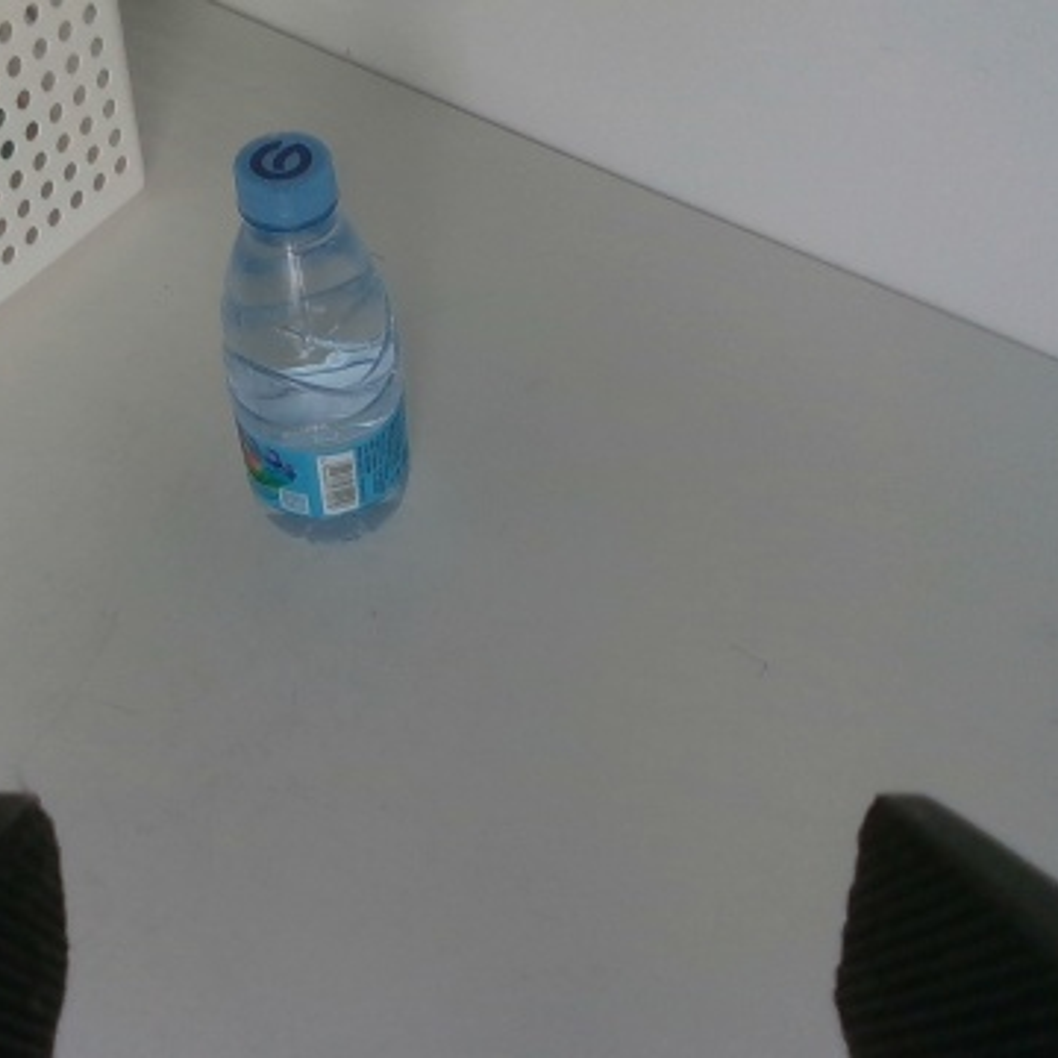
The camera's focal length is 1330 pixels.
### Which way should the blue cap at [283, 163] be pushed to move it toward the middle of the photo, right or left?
Right.

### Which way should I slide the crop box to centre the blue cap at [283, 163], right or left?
Left.

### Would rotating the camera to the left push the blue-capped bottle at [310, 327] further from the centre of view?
No.

